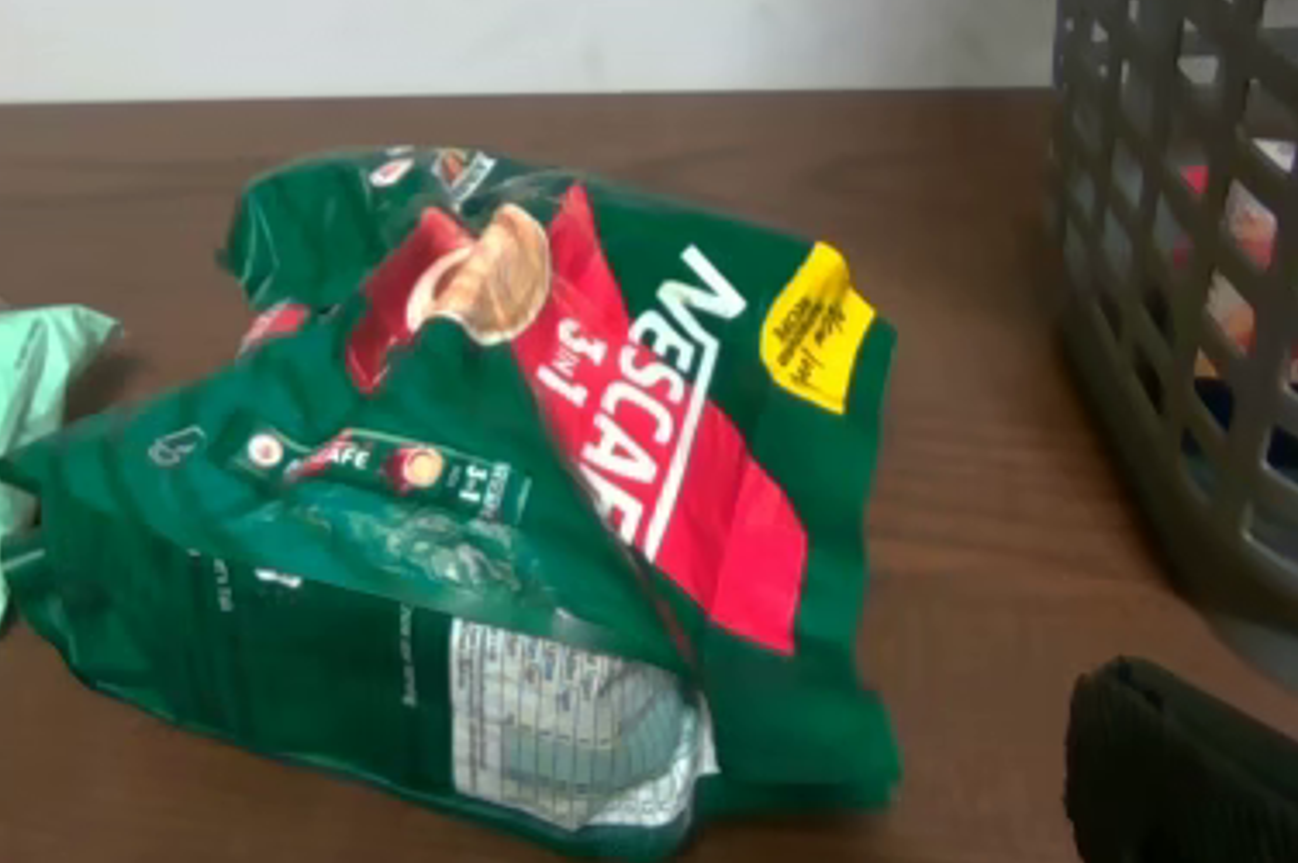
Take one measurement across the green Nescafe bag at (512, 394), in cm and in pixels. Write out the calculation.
Real size: about 17.5 cm
Opposite edges: (399, 793), (573, 179)
Size in the image = sqrt((573 - 399)^2 + (793 - 179)^2) = 638 px
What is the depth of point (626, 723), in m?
0.233
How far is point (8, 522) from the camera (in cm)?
33.2
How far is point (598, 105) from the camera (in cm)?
60.4
